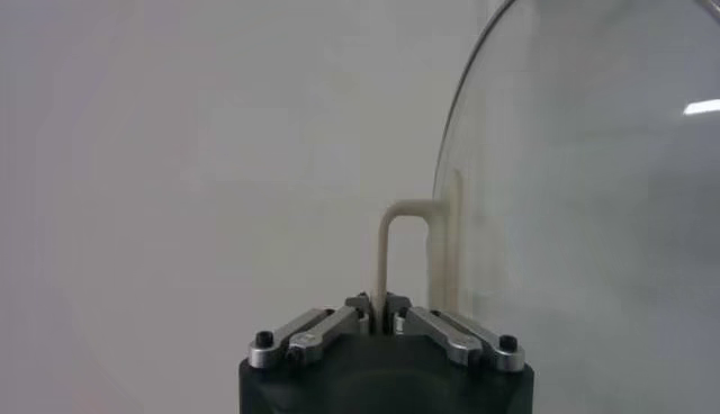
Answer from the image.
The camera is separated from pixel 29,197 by 0.578 m.
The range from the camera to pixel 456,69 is 0.544 m.
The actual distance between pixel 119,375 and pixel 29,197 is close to 0.321 m.
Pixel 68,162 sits 0.571 m from the camera.
